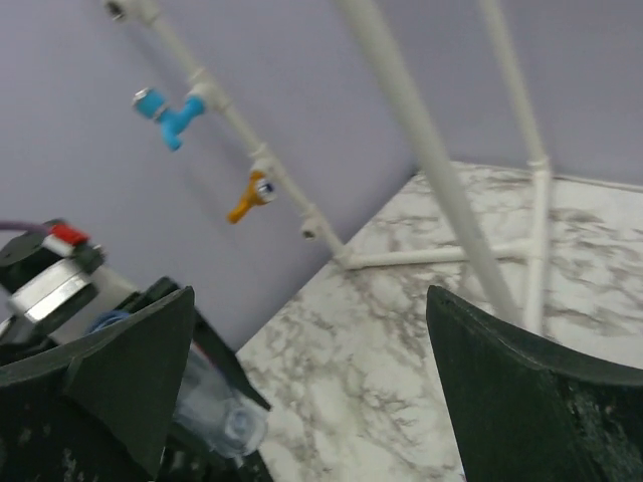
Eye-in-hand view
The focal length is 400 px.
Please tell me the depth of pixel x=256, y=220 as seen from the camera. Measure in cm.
83.4

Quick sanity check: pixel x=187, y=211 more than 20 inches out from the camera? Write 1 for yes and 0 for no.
1

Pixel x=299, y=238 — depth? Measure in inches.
35.3

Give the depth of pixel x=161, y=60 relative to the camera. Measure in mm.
668

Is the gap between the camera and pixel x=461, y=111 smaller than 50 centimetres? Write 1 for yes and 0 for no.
0

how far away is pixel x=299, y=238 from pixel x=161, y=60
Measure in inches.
17.3

